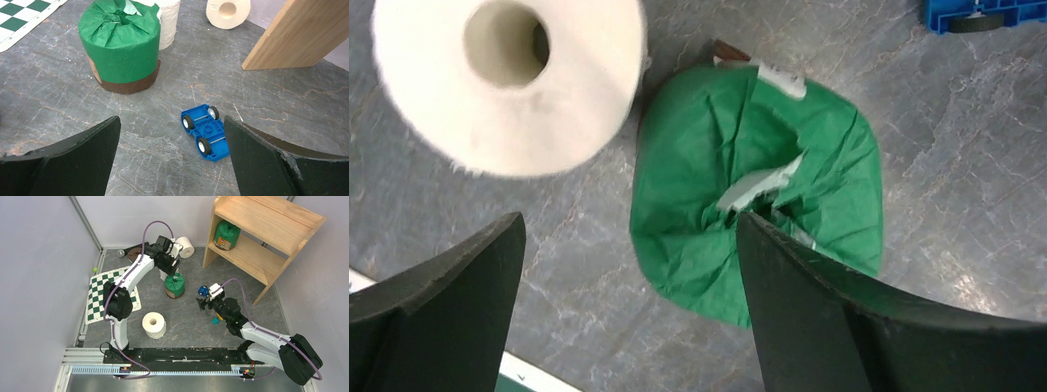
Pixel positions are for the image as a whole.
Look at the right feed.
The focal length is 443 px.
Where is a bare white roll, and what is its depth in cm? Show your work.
Position in the image: (508, 41)
Opposite edges: (373, 47), (645, 47)
Size in the image = 645 - 373 = 272 px
Physical size ≈ 11.0 cm
Distance = focal length * physical size / size in the image = 443 * 11.0 / 272 = 17.9 cm
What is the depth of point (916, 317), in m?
0.061
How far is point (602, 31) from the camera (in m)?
0.173
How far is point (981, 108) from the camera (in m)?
0.276
